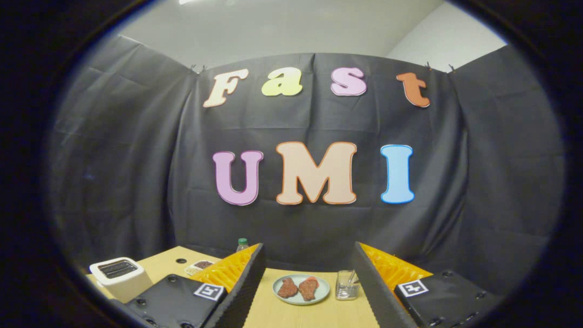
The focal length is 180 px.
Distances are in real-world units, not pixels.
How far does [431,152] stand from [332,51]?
1.664m

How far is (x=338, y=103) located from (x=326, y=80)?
17.8 cm

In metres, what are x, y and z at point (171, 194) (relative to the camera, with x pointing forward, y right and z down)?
(0.895, -0.746, 0.191)

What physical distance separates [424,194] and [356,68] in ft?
2.704

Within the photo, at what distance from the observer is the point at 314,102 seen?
31.43 inches

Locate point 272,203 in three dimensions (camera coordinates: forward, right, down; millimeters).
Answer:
(776, -88, 200)

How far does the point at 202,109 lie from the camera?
37.92 inches

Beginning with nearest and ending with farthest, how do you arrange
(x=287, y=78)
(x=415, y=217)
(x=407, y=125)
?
(x=415, y=217)
(x=407, y=125)
(x=287, y=78)

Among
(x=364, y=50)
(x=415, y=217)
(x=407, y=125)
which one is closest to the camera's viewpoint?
(x=415, y=217)

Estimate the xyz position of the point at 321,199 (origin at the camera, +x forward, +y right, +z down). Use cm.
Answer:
(73.1, 12.7, 17.2)

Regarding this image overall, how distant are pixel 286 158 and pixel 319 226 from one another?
0.372 meters

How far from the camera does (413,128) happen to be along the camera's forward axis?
26.92 inches

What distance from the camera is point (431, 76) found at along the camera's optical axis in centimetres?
69.2

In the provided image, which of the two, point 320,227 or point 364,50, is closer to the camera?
point 320,227

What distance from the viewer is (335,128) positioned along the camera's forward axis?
0.757 m

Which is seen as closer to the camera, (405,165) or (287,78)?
(405,165)

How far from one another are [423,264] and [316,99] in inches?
43.76

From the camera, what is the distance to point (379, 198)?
2.219ft

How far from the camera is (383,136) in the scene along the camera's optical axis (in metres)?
0.711

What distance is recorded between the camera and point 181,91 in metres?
0.994

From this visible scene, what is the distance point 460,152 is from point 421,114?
31.4 cm

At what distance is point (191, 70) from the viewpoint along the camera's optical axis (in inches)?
41.17

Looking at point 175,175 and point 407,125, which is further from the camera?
point 175,175
